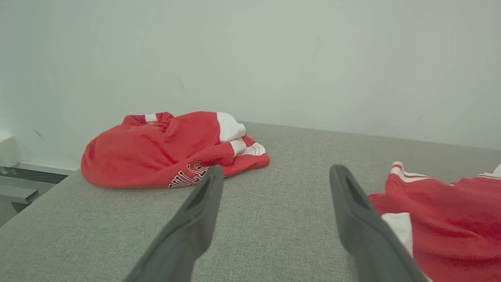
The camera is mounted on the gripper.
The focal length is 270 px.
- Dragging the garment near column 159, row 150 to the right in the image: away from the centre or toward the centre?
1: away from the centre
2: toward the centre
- 2
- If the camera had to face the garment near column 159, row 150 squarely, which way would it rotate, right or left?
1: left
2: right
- 1
